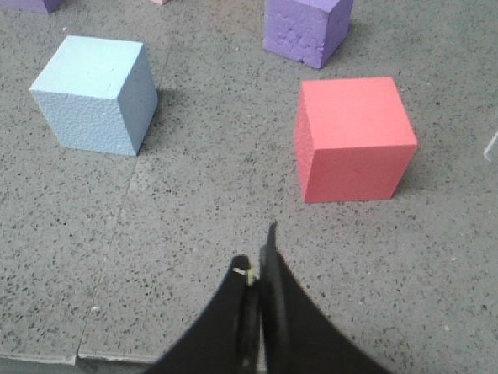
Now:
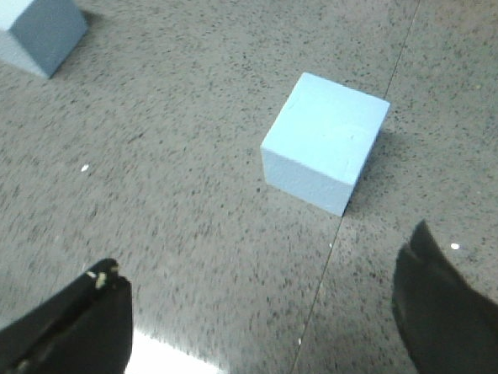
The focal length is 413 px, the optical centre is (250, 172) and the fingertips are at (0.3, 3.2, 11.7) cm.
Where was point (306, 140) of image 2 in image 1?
[72, 77]
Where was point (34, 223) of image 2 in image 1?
out of view
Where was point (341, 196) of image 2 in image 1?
[118, 123]
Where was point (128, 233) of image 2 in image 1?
out of view
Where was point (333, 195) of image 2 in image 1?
[112, 124]
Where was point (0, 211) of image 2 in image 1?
out of view
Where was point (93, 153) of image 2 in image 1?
out of view
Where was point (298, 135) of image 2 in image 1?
[64, 75]
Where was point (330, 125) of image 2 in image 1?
[93, 64]
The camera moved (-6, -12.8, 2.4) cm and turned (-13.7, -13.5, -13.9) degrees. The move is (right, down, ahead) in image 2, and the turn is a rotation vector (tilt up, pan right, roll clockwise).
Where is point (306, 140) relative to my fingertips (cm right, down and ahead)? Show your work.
Same point in image 1: (72, 77)
Lens distortion: small
With the camera's turn undone = (72, 77) rotated by (13.7, 13.5, 13.9) degrees = (207, -55)
Parallax in y = -55 - 140 = -195 px
Pixels from centre = -55 - 172 = -227 px
Depth = (focal length × move down - pixels from centre × move ahead) / parallax = (413 × (-12.8) - (-227) × 2.4) / (-195) = (-5286.4 - (-544.8)) / (-195) = -4741.6 / (-195) = 24.3 cm
Right of the camera = (x - centre x) × depth / focal length = (306 - 250) × 24.3 / 413 = 3.3 cm
Down from the camera = (y - centre y) × depth / focal length = (140 - 172) × 24.3 / 413 = -1.9 cm
From the fingertips = (right, down, depth) - fingertips = (3.3, -1.9, 24.3) - (0.3, 3.2, 11.7) = (3.0, -5.1, 12.6) cm
If I closed now, would that point be between the fingertips? no
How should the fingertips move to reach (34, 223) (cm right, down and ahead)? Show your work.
Same point in image 1: out of view, so can't triangulate
Depth by eye ≈ 30.1 cm
Right of the camera ≈ -15.5 cm
Down from the camera ≈ 3.7 cm
From the fingertips = (right, down, depth) - fingertips = (-15.5, 3.7, 30.1) - (0.3, 3.2, 11.7) = (-15.8, 0.5, 18.4) cm
If I closed now, would that point be between the fingertips? no
